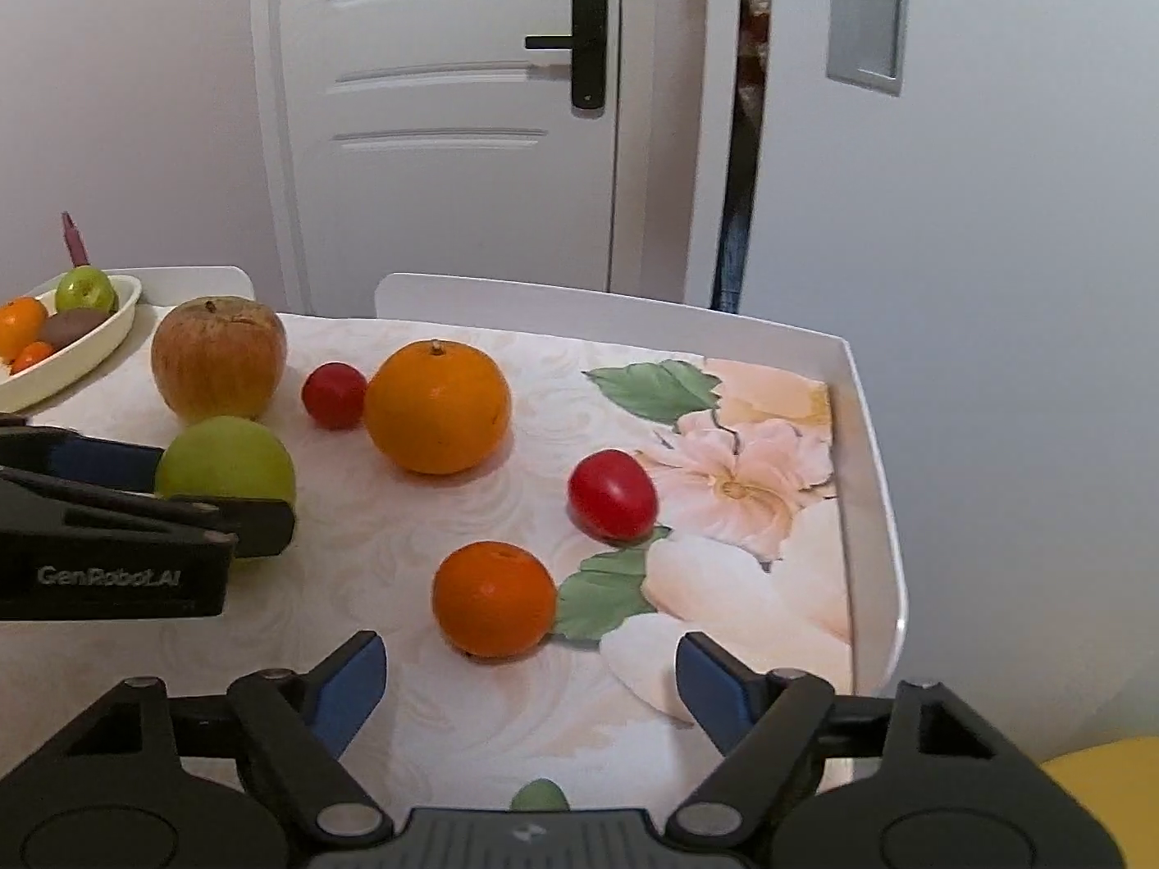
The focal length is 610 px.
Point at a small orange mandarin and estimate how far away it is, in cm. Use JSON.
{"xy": [495, 598], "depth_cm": 16.9}
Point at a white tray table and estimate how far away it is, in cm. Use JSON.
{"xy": [876, 502], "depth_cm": 18.7}
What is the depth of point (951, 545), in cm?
41.5
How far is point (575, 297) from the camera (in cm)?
31.7
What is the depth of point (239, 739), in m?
0.081
